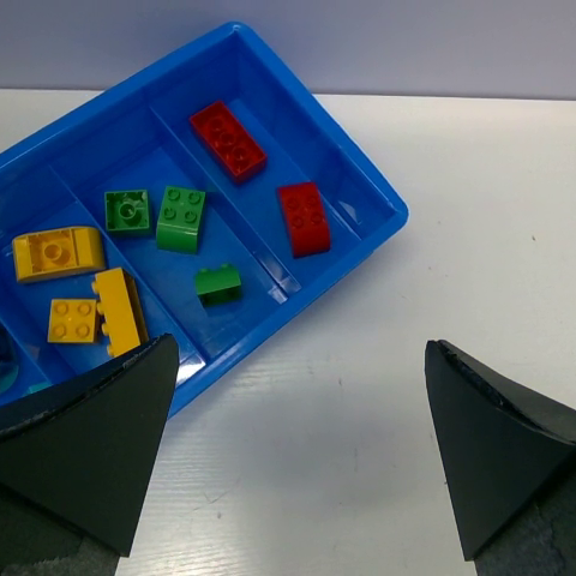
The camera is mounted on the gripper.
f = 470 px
Once the photo is flipped left to right, which side of the frame holds the blue container at (130, 141), right or left?
right
If the small yellow plastic lego brick at (47, 255) is the target, which direction of camera turn would worsen the aim, left or right?
right
Where should a text box go to avoid covering the small yellow plastic lego brick at (47, 255), left or right?
right
With pixel rows counted downward from the top edge, which has the larger row number, the small yellow plastic lego brick at (47, 255) or the red lego at (233, 147)?
the small yellow plastic lego brick
